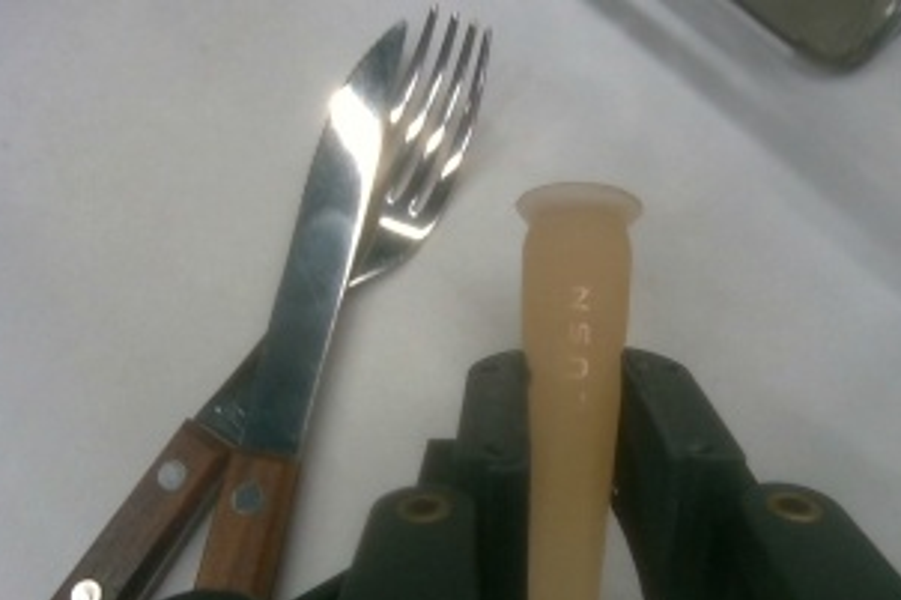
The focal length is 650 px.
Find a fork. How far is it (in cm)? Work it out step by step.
Location: (434, 111)
Endpoints: (391, 146), (457, 165)
Apparent size = √((457 - 391)² + (165 - 146)²) = 69 px
Real size ≈ 1.6 cm
Distance = focal length · real size / apparent size = 650 · 1.6 / 69 = 15.1 cm
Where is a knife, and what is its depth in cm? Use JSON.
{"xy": [234, 452], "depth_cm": 13.2}
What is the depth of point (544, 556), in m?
0.08
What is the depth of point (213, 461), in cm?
13.1
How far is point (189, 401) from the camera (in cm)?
14.5
